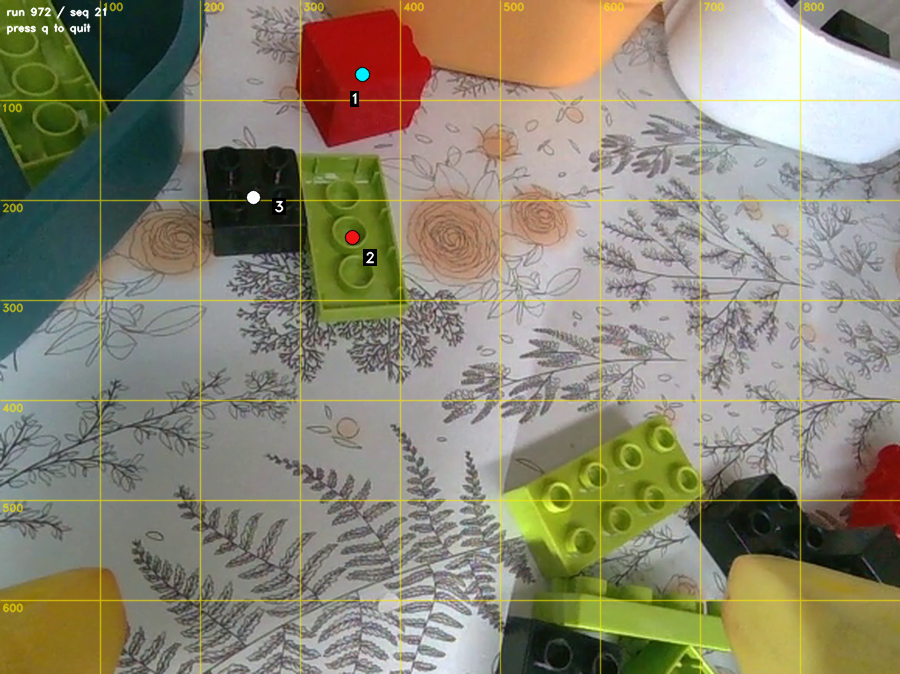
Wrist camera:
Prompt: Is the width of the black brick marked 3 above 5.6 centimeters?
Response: nope

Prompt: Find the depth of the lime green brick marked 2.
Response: 22.2 centimeters

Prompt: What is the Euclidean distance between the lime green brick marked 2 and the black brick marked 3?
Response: 3.8 centimeters

